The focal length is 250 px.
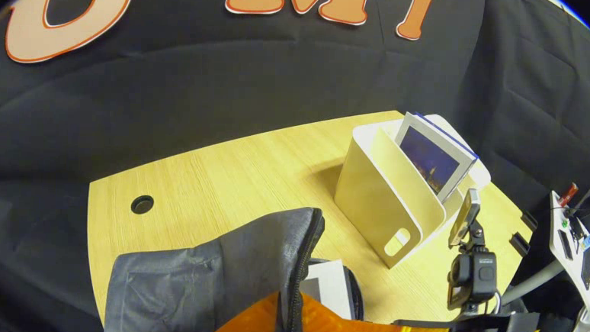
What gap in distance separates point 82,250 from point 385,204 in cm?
68.4

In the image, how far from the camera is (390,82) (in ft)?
2.623

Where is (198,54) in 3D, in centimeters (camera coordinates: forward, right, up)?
(42.3, -19.0, 26.5)

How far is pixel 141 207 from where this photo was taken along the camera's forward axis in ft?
1.496

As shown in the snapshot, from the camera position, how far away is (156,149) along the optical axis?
55.2cm

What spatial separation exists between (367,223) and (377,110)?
0.624 metres

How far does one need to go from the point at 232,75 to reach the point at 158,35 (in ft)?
0.673

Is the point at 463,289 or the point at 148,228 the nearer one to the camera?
the point at 463,289

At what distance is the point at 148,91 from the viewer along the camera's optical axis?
424 millimetres

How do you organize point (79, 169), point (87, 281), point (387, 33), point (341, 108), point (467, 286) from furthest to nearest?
point (341, 108) > point (387, 33) > point (79, 169) > point (87, 281) > point (467, 286)

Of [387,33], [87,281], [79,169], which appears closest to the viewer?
[87,281]

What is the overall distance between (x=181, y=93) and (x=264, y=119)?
10.37 inches

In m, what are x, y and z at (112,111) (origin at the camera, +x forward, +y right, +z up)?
(0.404, -0.385, 0.148)

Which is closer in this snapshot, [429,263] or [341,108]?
[429,263]

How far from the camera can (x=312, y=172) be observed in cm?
61.7

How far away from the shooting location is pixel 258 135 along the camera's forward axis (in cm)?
71.6

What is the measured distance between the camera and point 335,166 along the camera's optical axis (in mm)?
648

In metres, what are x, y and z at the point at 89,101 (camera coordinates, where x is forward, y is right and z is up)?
(0.350, -0.413, 0.172)

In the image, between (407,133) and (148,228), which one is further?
(407,133)

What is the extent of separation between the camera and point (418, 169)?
0.480 metres

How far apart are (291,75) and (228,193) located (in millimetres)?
370

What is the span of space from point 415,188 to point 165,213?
0.514 meters

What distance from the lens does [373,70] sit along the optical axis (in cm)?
70.5
